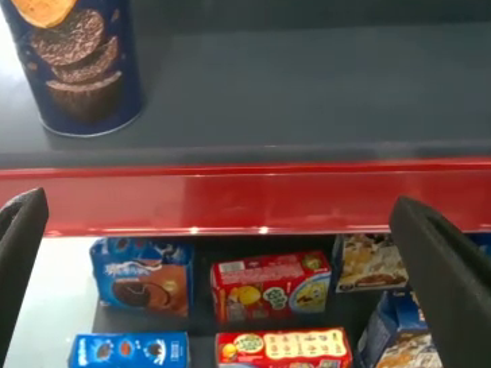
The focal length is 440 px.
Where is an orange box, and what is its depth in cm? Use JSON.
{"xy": [274, 361], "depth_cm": 46.8}
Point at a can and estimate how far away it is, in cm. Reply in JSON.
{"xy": [68, 19], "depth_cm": 20.2}
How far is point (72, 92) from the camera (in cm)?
22.9
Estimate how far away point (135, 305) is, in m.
0.585
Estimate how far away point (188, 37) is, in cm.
31.6
